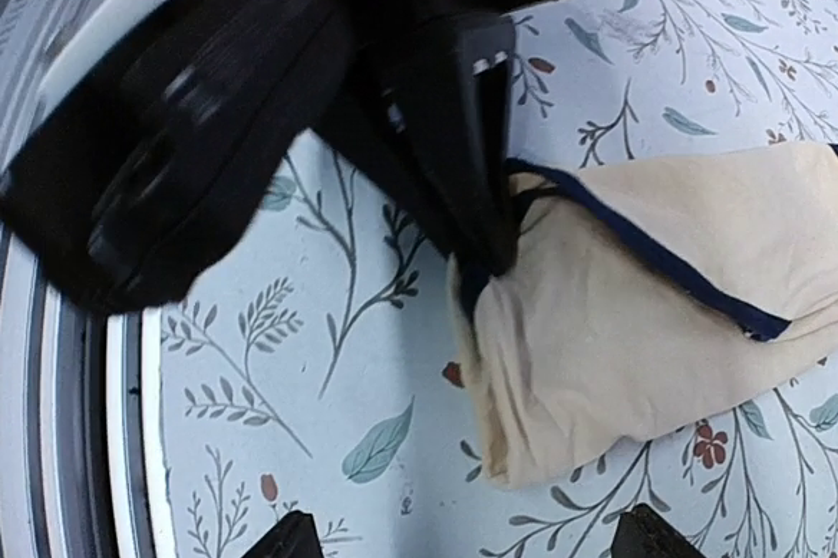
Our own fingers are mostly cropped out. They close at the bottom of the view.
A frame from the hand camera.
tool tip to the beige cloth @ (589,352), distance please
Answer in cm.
7.3 cm.
